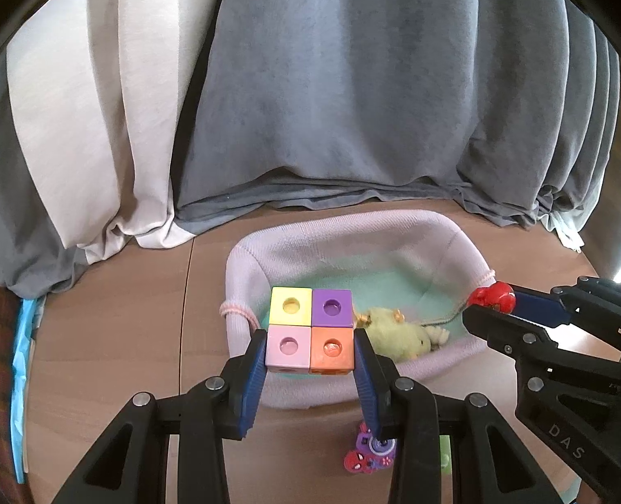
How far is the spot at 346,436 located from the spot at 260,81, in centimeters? 40.3cm
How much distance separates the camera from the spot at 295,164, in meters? 0.349m
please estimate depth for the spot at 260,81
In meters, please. 0.248m
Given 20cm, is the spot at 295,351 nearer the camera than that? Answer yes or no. Yes
